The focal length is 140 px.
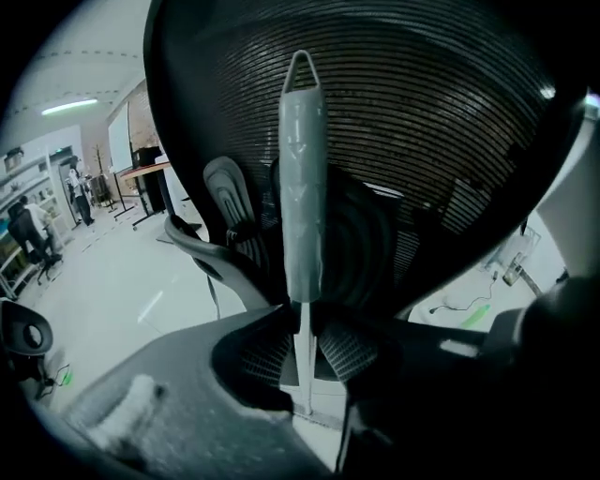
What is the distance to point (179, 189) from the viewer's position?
4.953 ft

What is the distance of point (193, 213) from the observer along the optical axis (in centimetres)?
162.4

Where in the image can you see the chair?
(441, 121)
